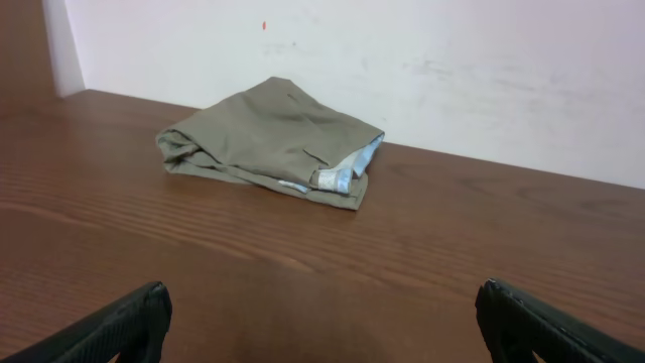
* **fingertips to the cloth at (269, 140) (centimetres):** 40.2
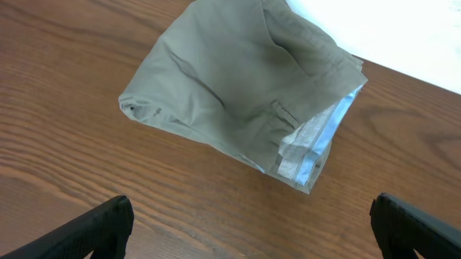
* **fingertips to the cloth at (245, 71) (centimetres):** 27.9
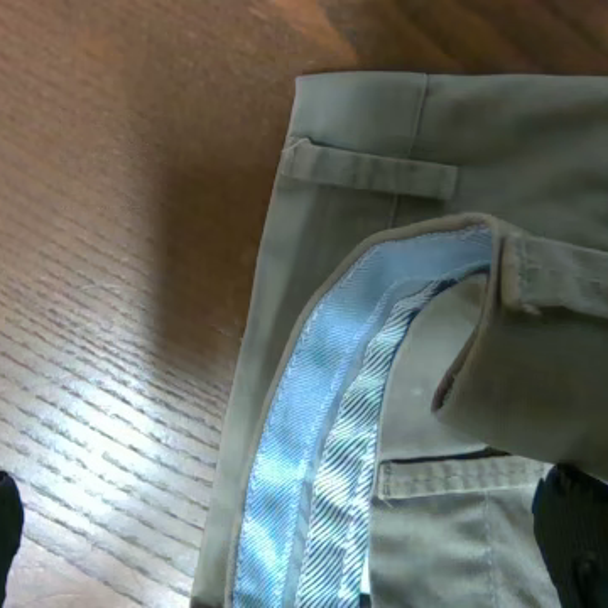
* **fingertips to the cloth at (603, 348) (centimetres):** 6.3
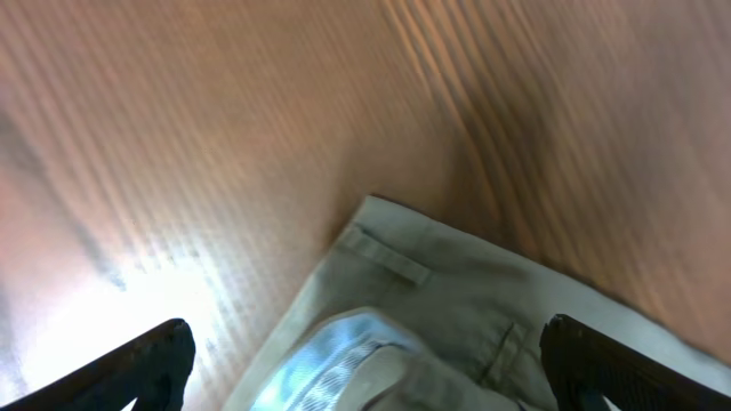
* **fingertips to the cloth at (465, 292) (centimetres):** 12.7
